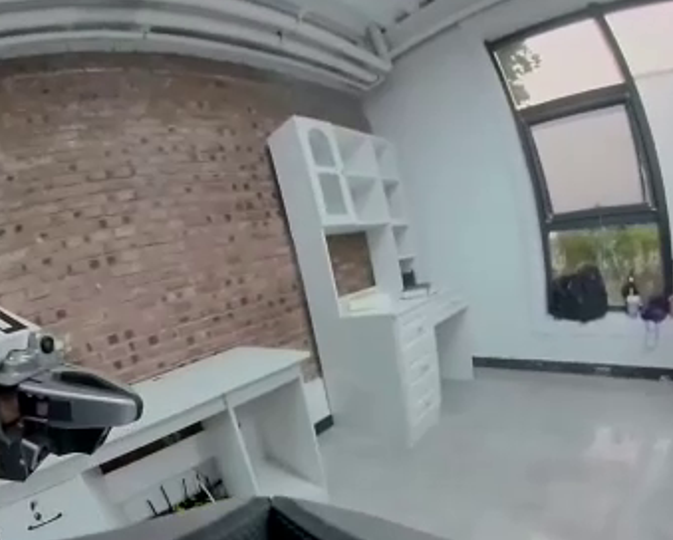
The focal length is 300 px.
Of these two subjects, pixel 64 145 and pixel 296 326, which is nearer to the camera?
pixel 64 145

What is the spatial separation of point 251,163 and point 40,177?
1152mm

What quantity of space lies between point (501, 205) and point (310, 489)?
229.7cm

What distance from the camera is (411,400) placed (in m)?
1.501

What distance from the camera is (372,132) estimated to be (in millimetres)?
2830

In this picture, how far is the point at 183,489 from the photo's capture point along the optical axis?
41.69 inches

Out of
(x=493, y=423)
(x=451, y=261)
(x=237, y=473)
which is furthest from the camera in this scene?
(x=451, y=261)

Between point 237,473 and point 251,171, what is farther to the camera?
point 251,171

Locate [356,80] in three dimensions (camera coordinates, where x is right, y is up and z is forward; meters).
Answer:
(0.212, 1.587, 2.478)

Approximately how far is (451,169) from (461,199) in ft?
0.816

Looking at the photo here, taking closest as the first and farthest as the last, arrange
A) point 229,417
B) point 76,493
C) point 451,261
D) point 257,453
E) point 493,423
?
point 76,493
point 229,417
point 257,453
point 493,423
point 451,261

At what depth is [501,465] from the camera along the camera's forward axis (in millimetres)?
1185

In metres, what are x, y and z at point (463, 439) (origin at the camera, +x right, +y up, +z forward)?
(0.742, -0.881, 1.462)

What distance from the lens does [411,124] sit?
8.532 ft

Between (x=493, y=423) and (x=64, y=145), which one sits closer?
(x=64, y=145)

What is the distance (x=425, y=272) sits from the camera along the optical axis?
267.2 cm

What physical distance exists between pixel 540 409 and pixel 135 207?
250.6cm

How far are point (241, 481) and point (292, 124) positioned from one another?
6.058ft

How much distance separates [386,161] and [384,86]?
893mm

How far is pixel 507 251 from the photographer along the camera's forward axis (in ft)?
7.426

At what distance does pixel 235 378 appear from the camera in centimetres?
96.4

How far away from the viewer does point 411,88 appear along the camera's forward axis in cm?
256.1

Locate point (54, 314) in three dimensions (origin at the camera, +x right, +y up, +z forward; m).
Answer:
(-1.171, -0.119, 0.913)
